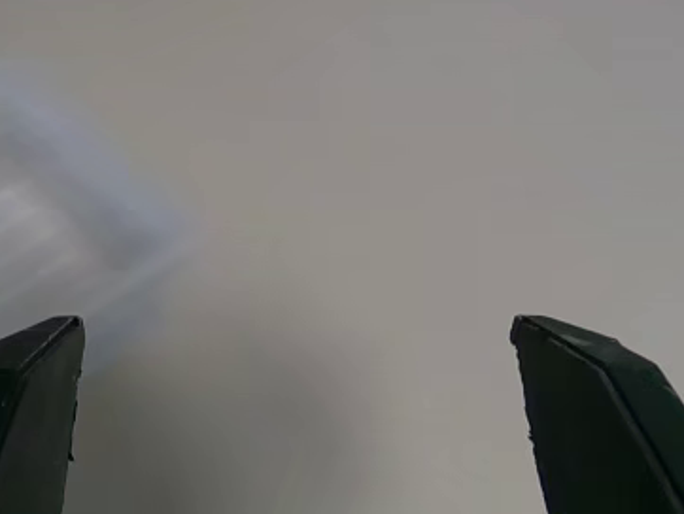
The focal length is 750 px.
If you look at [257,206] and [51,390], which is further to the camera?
[257,206]

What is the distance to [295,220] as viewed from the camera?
11.42 inches

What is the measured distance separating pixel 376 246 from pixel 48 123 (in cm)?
14.6

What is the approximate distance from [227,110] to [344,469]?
0.171m

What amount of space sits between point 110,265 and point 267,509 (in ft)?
0.343

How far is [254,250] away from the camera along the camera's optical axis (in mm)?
276

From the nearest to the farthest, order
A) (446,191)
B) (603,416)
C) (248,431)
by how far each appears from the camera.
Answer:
(603,416) < (248,431) < (446,191)

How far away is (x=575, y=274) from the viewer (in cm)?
29.8

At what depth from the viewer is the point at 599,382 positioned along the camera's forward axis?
0.331ft

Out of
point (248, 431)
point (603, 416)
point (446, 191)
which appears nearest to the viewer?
point (603, 416)

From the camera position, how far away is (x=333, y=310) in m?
0.265

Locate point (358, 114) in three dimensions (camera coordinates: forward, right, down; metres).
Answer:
(0.340, 0.006, -0.063)

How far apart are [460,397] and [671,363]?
0.269 feet

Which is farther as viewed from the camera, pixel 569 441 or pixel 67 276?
pixel 67 276

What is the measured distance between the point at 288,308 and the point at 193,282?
0.035 m

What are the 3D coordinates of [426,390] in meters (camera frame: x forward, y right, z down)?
(0.252, 0.027, 0.045)

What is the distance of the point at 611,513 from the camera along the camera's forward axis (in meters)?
0.094

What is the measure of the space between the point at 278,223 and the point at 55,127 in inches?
4.11

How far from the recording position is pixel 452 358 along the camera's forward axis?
262mm

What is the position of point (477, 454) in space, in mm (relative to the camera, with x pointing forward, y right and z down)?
(240, 42, 63)

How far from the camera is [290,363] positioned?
0.248m

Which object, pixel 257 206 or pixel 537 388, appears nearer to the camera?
pixel 537 388

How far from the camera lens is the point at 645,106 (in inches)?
14.97
